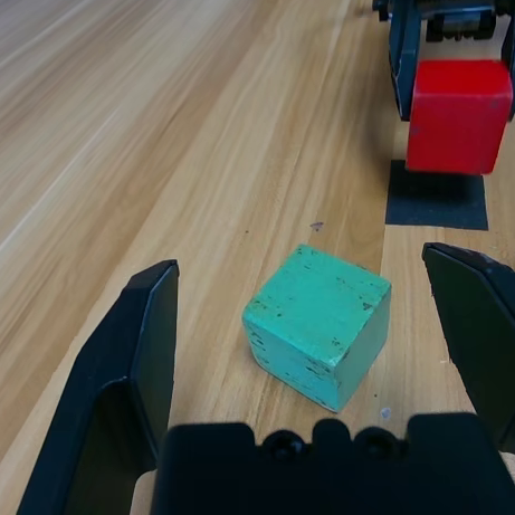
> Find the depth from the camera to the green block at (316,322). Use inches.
6.3 inches
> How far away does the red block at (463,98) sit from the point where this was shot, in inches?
7.8 inches
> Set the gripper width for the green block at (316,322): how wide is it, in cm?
5.4 centimetres
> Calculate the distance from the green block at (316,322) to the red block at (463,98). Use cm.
12.4 centimetres
